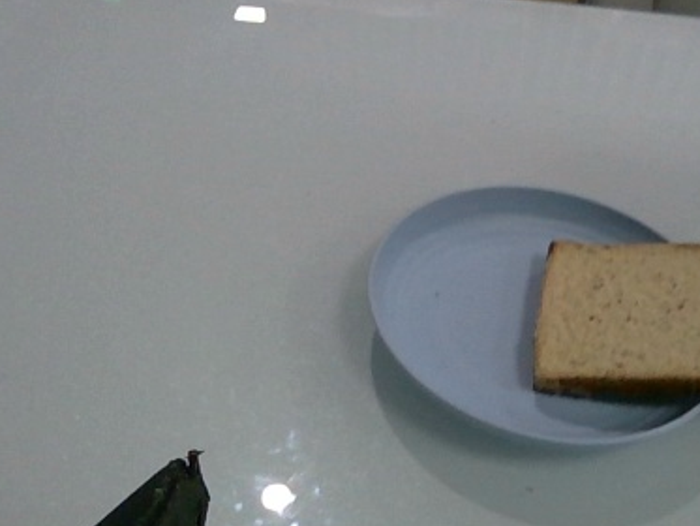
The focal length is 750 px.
Should you shift left or right to be lined up with the bread?
A) right
B) left
A
How far the fingers are from the plate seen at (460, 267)?
A) 169 mm
B) 352 mm
C) 81 mm
B
What's the remaining forward stroke to the bread?
A) 249 mm
B) 372 mm
A
